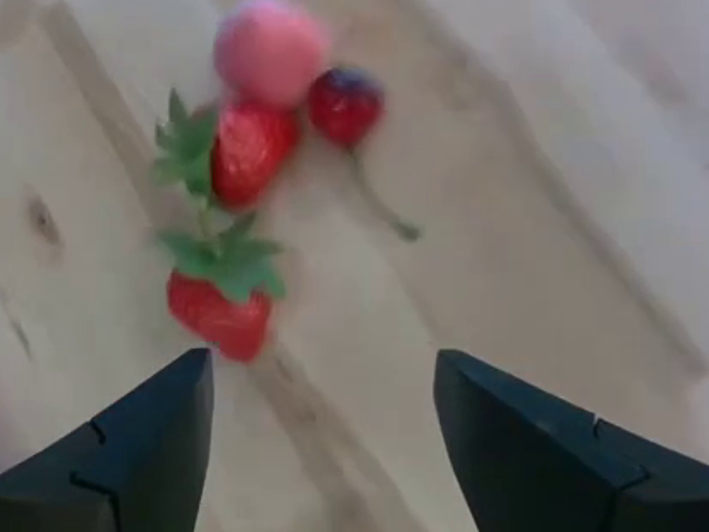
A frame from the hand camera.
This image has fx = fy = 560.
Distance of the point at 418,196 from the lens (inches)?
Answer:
6.9
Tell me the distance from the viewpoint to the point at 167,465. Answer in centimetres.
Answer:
6.8
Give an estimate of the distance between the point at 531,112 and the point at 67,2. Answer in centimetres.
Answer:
16.6
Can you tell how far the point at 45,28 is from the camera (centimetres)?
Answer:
19.3
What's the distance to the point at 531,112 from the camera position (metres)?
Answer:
0.175
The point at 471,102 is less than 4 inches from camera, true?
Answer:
no
